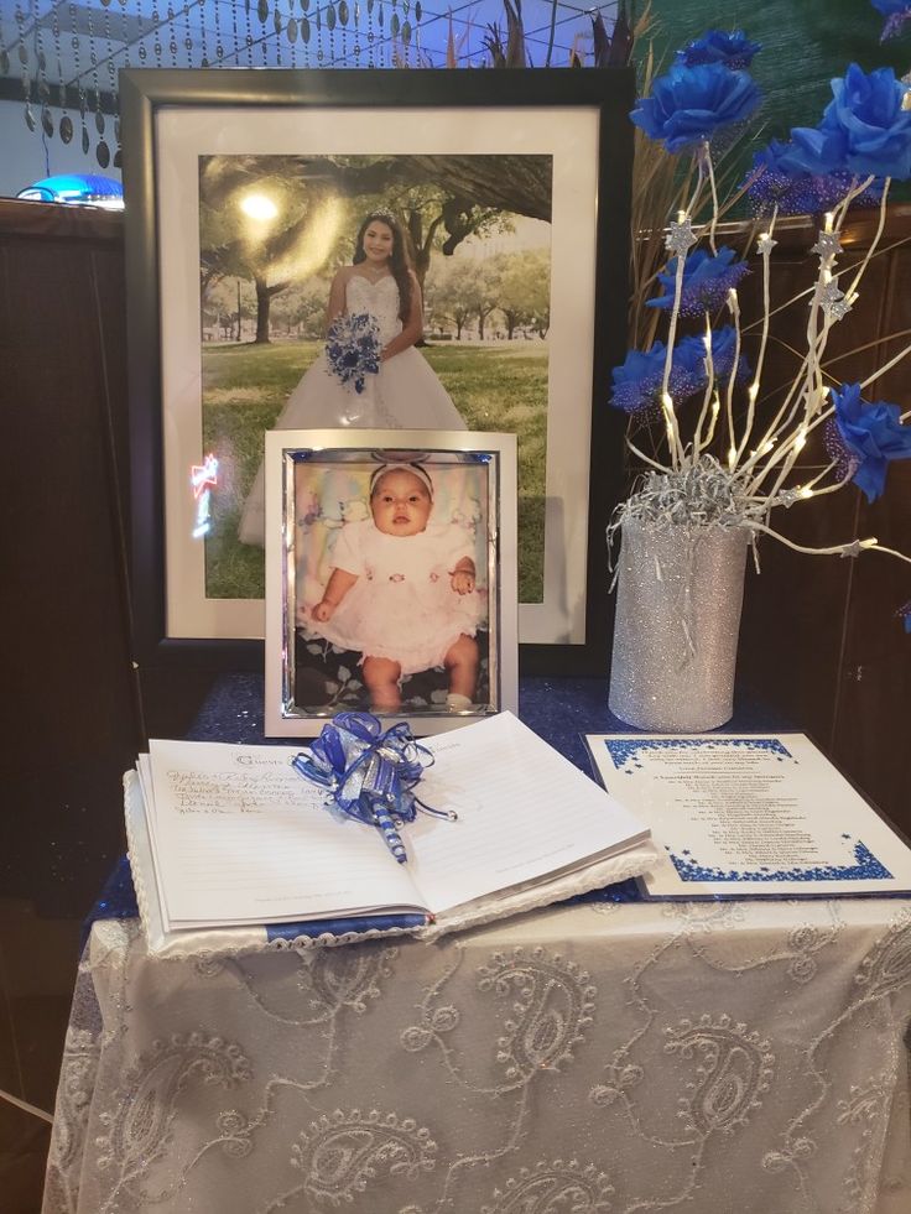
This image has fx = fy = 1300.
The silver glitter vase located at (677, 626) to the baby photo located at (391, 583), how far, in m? roughly 0.29 m
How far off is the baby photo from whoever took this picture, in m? roughly 1.33 m
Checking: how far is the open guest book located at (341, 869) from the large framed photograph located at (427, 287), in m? roughly 0.67 m
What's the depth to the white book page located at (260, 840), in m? roughly 1.08 m
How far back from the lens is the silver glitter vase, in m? roughly 1.31 m
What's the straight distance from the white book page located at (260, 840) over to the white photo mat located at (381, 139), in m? roughly 0.75 m
